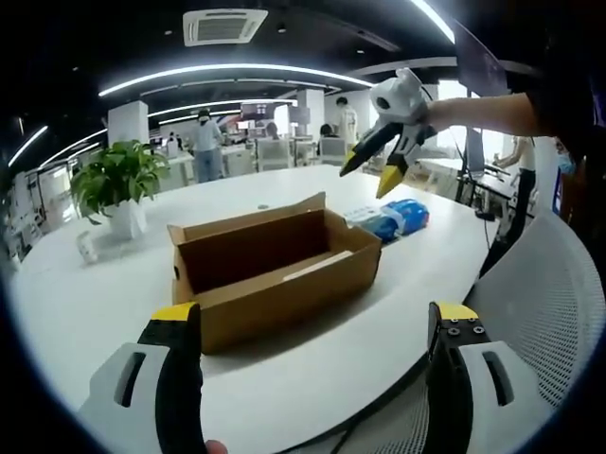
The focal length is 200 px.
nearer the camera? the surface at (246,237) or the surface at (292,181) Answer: The surface at (246,237)
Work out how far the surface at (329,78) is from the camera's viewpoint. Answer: 499.5 cm
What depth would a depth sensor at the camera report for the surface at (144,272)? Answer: 31.8 cm
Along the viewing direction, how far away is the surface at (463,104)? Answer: 22.4 cm
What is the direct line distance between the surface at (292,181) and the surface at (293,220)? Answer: 63.0 cm
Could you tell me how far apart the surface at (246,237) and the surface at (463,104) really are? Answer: 44.5 cm
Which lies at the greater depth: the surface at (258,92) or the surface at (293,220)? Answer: The surface at (258,92)
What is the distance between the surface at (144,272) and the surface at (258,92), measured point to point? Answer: 697.4 cm
